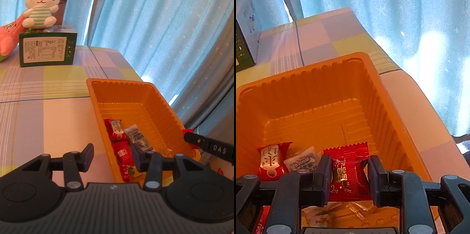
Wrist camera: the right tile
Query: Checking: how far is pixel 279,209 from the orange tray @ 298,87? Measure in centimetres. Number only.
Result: 31.6
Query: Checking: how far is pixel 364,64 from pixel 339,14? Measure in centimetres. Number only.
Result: 40.8
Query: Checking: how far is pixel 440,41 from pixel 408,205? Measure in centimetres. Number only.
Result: 87.1
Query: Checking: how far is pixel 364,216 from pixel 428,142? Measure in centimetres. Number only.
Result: 12.7
